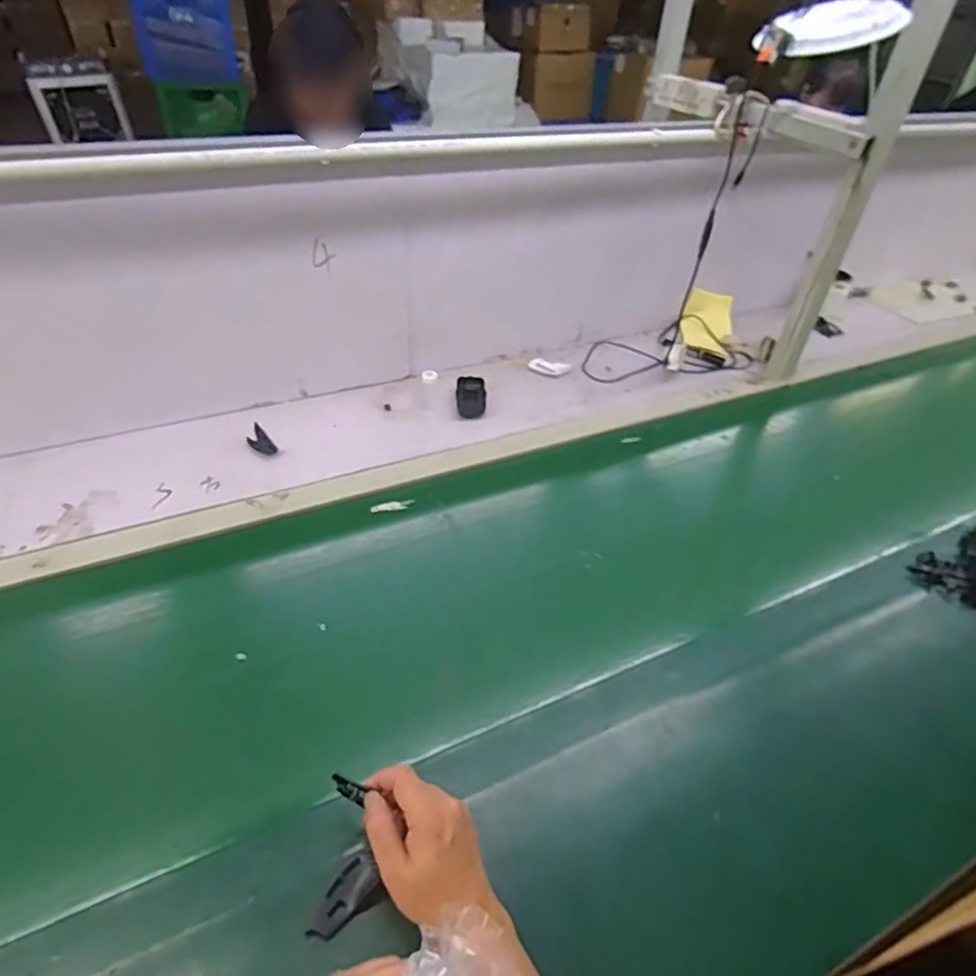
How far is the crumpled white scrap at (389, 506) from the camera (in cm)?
86.5
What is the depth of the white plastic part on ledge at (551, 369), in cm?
116.2
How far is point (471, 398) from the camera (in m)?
1.048
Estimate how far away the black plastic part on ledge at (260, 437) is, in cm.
94.4
